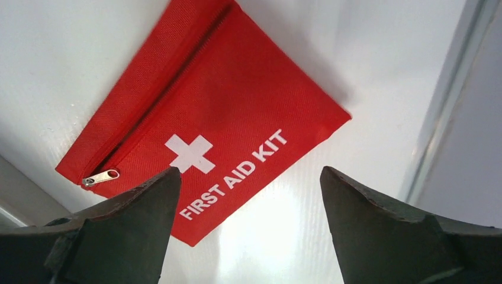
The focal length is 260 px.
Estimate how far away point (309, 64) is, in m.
0.17
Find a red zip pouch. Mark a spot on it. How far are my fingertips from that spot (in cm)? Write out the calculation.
Where the fingertips would meet: at (250, 171), depth ≈ 14.9 cm
Red zip pouch: at (215, 110), depth ≈ 17.5 cm
Ahead = object depth − fingertip depth = 17.5 − 14.9 = 2.6 cm
Right of the fingertips ≈ -2.4 cm
Down from the fingertips ≈ -3.9 cm
Total distance = √(ahead² + right² + down²) = √(2.6² + (-2.4)² + (-3.9)²) = 5.3 cm
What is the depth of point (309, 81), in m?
0.17
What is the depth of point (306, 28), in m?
0.16
